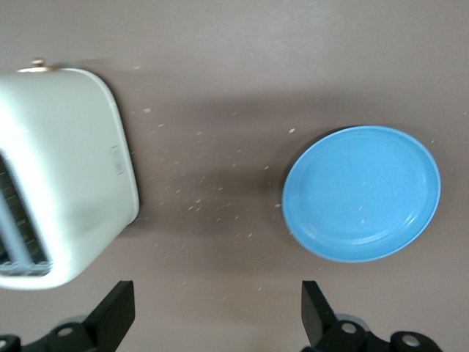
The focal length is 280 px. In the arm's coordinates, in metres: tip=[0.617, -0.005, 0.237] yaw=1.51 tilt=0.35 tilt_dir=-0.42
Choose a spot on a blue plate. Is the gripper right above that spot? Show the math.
Blue plate: pixel (362, 190)
Spot straight below the gripper: (251, 150)
Offset right in the image ≈ 0.153 m
Offset up in the image ≈ -0.052 m
Image right, in the arm's axes = (cos(yaw), sin(yaw)) = (cos(1.51), sin(1.51)) = (0.061, 0.998)
Image up, in the arm's axes = (-sin(yaw), cos(yaw)) = (-0.998, 0.061)
Move = offset right × image right + offset up × image up = 0.153 × (0.061, 0.998) + (-0.052) × (-0.998, 0.061) = (0.061, 0.150) m
Target = tip + move = (0.617, -0.005) + (0.061, 0.150) = (0.678, 0.145) m
Length of the move = √(0.061² + 0.150²) = 0.162 m
Lined up (within 0.02 m)? 0.162 ≥ 0.02, so no
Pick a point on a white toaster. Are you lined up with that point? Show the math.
White toaster: pixel (69, 197)
Spot straight below the gripper: (251, 150)
Offset right in the image ≈ -0.172 m
Offset up in the image ≈ -0.004 m
Image right, in the arm's axes = (cos(yaw), sin(yaw)) = (cos(1.51), sin(1.51)) = (0.061, 0.998)
Image up, in the arm's axes = (-sin(yaw), cos(yaw)) = (-0.998, 0.061)
Move = offset right × image right + offset up × image up = -0.172 × (0.061, 0.998) + (-0.004) × (-0.998, 0.061) = (-0.006, -0.172) m
Target = tip + move = (0.617, -0.005) + (-0.006, -0.172) = (0.611, -0.177) m
Length of the move = √((-0.006)² + (-0.172)²) = 0.172 m
Lined up (within 0.02 m)? 0.172 ≥ 0.02, so no
